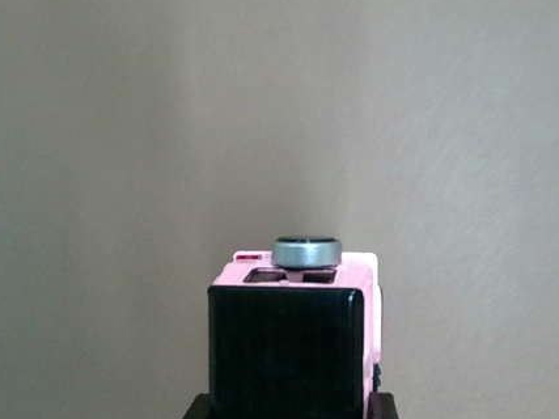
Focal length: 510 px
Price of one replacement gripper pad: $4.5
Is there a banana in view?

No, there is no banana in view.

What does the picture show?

A pink device with a black front panel and a silvery round piece on top, against a plain greyish background.

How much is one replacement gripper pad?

$4.5 each

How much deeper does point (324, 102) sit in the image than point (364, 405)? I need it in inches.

around 3.0 in

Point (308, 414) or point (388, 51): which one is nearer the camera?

point (308, 414)

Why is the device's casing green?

It's pink, not green.

